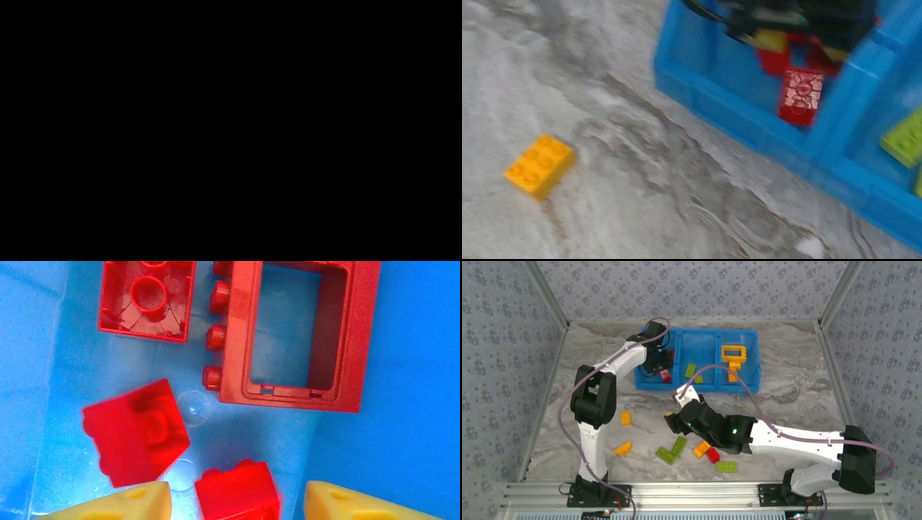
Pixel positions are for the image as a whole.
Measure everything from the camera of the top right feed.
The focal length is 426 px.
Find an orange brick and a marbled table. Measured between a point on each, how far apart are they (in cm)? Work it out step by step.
Orange brick: pixel (539, 164), depth ≈ 33.5 cm
Marbled table: pixel (672, 226), depth ≈ 32.5 cm
Gap across the image ≈ 11.6 cm
Depth gap = 33.5 − 32.5 = 1.0 cm
Straight-line distance = √(gap across the image² + depth gap²) = √(11.6² + 1.0²) = 11.6 cm
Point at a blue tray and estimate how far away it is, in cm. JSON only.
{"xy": [716, 96], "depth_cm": 32.2}
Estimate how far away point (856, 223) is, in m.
0.322
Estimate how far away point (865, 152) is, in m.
0.350
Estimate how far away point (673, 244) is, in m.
0.318
